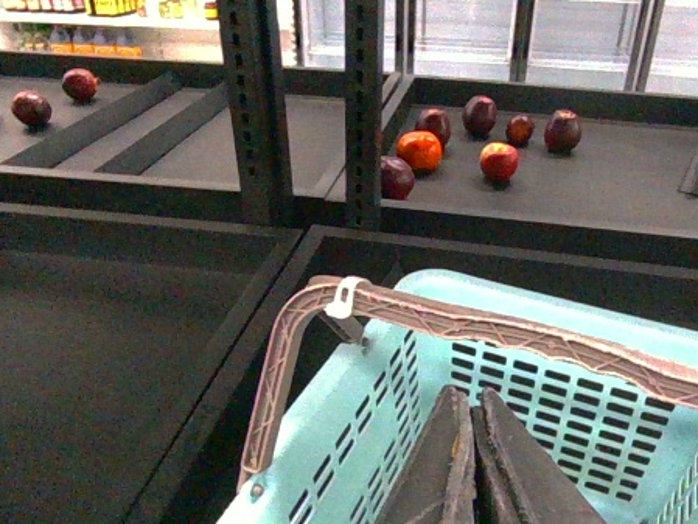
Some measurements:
Determine whether the apple at (498, 157) is narrower than 4.8cm.
Options: Yes | No
No
What's the depth to the basket?
Options: 216.1cm | 105.1cm | 24.8cm | 51.1cm
51.1cm
If you measured straight from the basket at (675, 476) to the apple at (498, 157) with a ruler, what would you get?
Options: 79.8cm | 173.1cm
79.8cm
